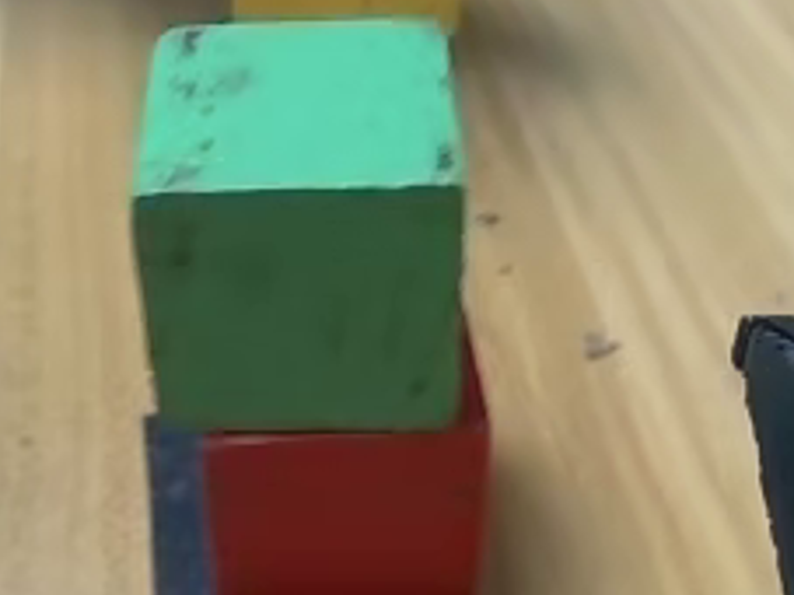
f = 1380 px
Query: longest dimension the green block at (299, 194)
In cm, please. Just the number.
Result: 5.4
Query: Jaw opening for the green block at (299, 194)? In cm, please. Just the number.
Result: 3.8
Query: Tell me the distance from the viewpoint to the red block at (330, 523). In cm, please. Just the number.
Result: 19.3
